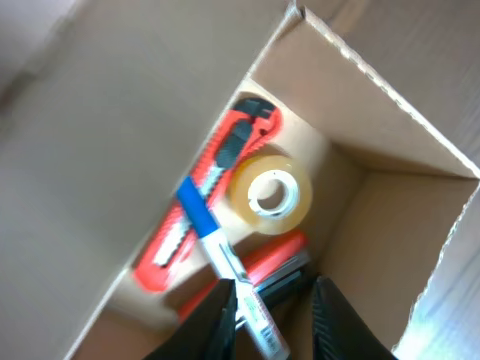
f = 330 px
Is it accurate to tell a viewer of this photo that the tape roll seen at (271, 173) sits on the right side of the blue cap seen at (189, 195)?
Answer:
Yes
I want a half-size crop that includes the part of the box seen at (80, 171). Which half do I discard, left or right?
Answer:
Right
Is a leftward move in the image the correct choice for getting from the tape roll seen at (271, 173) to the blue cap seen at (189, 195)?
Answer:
Yes
